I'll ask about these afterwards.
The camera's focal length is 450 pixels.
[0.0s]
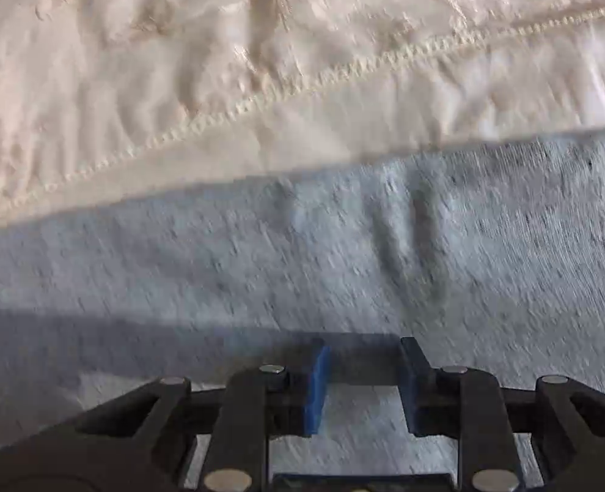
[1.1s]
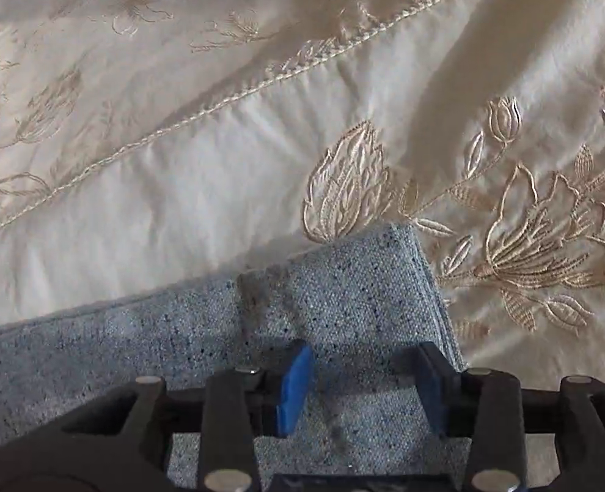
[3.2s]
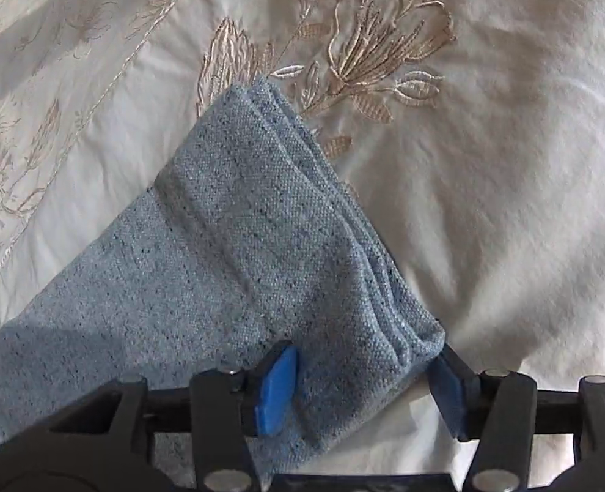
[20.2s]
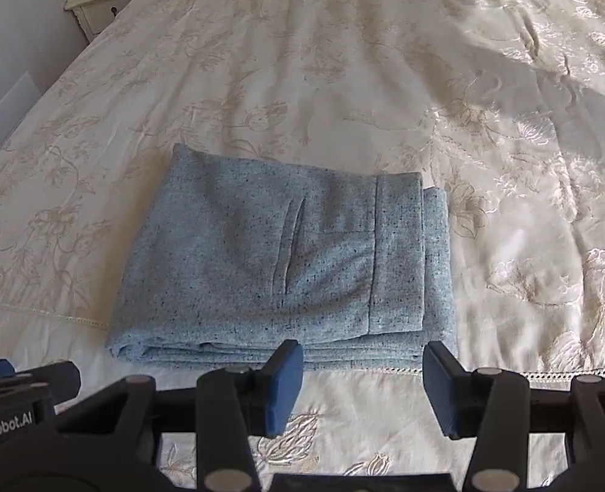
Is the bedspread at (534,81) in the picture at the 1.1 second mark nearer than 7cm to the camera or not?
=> No.
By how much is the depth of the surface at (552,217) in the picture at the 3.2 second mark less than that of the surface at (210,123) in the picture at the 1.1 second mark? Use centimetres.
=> 10.6cm.
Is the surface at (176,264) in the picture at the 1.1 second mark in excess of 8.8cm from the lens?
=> Yes.
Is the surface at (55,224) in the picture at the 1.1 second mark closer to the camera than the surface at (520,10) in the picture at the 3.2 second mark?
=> No.
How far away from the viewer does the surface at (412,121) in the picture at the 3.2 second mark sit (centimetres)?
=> 12.8cm.
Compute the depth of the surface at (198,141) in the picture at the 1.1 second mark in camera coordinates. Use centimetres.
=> 20.8cm.
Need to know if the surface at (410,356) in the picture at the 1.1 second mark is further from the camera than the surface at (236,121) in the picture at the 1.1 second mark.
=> No.
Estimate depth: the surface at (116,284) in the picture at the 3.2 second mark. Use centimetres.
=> 17.7cm.
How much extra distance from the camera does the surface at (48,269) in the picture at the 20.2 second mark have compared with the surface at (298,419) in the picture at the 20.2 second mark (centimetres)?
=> 16.5cm.
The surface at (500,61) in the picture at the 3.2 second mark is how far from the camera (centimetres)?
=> 10.8cm.
